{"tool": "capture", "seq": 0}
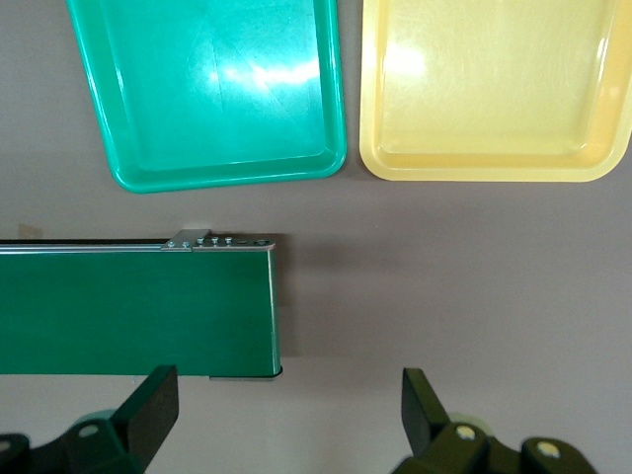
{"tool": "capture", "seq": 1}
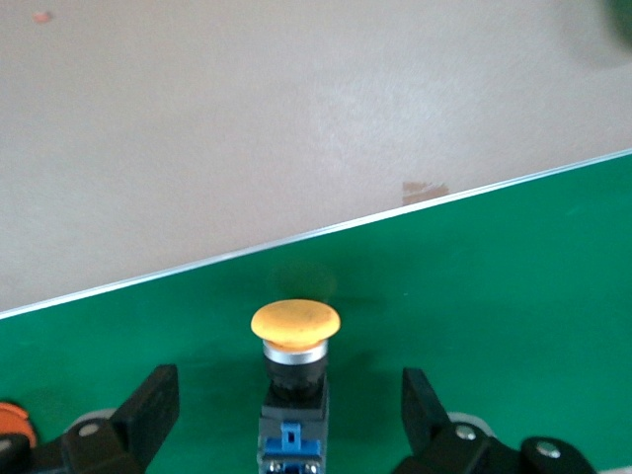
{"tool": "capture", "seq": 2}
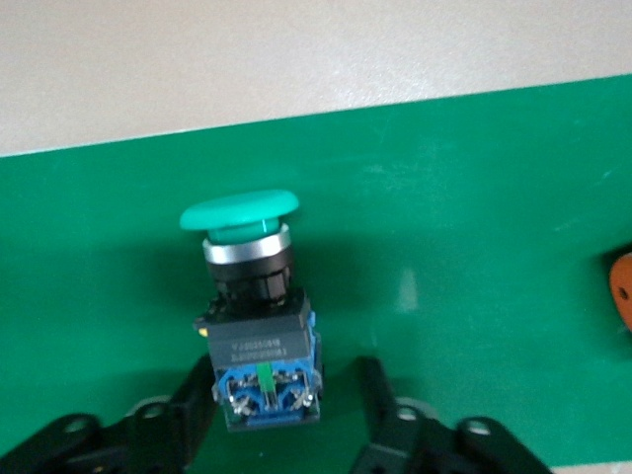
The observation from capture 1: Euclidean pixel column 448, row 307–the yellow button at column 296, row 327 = 7.6 cm
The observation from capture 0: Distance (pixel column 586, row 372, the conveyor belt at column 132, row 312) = 56.1 cm
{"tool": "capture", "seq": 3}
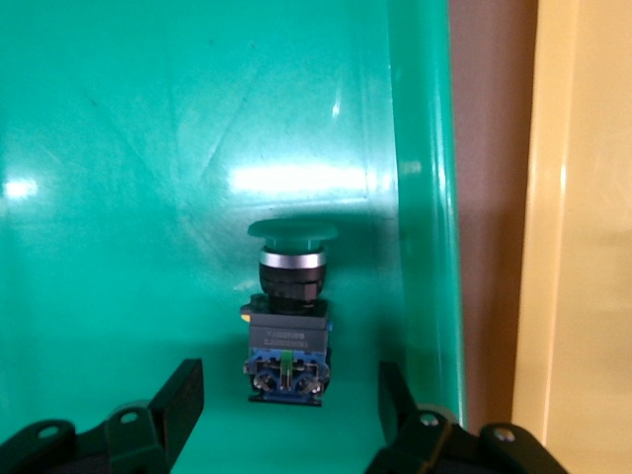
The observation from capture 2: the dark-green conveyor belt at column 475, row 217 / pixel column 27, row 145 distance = 23.8 cm
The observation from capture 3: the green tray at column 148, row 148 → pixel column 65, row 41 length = 6.7 cm
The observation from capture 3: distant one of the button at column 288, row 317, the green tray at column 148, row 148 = The green tray
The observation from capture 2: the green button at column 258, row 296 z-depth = 12.2 cm
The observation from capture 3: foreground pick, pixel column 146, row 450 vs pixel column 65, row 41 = Pixel column 146, row 450
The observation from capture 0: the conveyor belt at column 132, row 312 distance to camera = 40.7 cm
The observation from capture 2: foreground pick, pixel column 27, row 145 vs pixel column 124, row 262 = Pixel column 124, row 262
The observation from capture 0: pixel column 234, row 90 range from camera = 39.8 cm
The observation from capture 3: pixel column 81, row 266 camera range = 19.5 cm
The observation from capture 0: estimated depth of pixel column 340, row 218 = 43.8 cm
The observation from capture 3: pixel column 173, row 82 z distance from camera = 18.5 cm
